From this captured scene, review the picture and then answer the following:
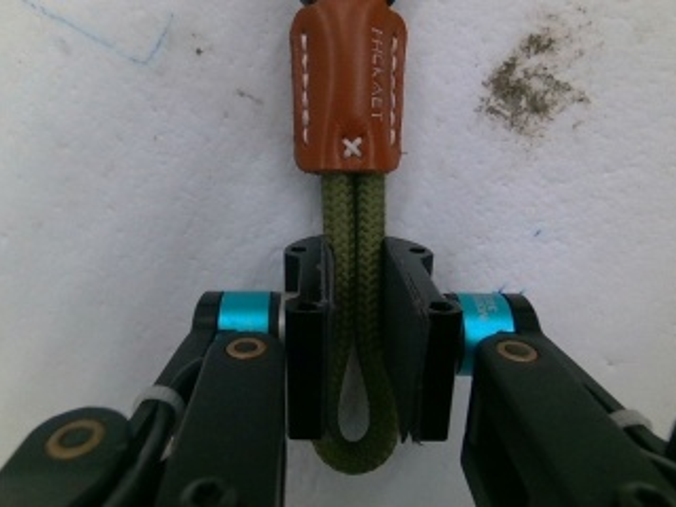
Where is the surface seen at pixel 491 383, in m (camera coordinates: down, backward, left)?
(0.018, -0.063, -0.021)

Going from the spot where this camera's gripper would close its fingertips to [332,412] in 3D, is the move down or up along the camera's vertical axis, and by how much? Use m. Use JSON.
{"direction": "down", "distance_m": 0.026}

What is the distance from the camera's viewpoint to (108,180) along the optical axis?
0.337ft

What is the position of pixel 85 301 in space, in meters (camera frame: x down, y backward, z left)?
(0.011, -0.106, 0.061)

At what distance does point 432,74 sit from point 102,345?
10.0 centimetres

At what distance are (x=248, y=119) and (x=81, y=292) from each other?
57 mm

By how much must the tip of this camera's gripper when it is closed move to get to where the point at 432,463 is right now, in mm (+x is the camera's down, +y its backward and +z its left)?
(45, -1, -20)

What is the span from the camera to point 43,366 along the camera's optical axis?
0.107 meters

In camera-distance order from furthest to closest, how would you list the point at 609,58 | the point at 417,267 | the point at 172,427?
the point at 609,58 → the point at 417,267 → the point at 172,427

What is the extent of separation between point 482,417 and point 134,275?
0.081 m

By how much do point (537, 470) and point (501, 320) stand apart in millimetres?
26

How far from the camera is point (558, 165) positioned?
106 millimetres

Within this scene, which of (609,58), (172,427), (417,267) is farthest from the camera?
(609,58)

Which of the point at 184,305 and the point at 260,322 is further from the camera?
the point at 184,305

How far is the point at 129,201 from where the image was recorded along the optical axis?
104 mm

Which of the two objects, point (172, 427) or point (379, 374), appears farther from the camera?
point (379, 374)

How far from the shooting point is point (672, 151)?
107 mm

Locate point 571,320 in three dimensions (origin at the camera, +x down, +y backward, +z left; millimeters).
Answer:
(16, -110, -54)

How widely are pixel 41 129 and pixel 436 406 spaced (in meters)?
0.103

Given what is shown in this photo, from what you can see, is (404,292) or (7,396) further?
(7,396)

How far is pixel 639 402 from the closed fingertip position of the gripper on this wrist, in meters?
0.074

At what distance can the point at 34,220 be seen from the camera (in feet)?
0.339

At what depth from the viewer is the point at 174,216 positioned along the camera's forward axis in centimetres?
10.4

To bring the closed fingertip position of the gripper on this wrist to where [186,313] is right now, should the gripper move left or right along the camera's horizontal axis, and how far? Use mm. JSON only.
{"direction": "left", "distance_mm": 39}

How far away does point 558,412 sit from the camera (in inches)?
2.21

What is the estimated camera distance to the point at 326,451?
3.53 inches
